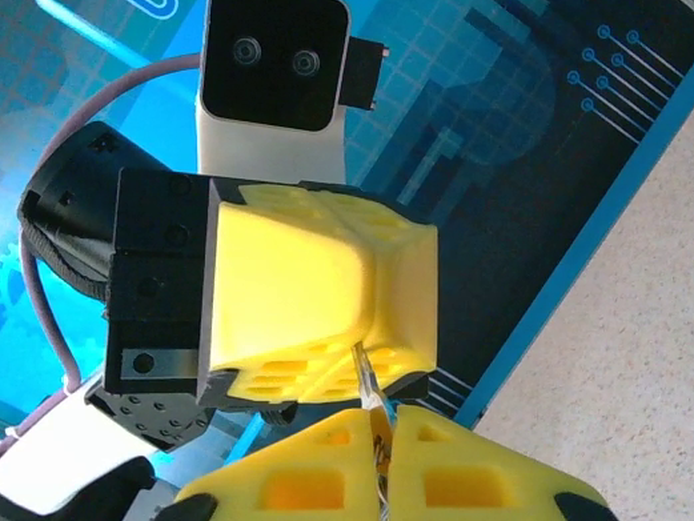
[request] What depth would a depth sensor at the camera report for point (211, 504)?
[reply] 0.064 meters
[request] Point (508, 233) is how far from the camera?
[reply] 0.732 meters
[request] Give me the depth of point (580, 265).
[reply] 0.684 meters
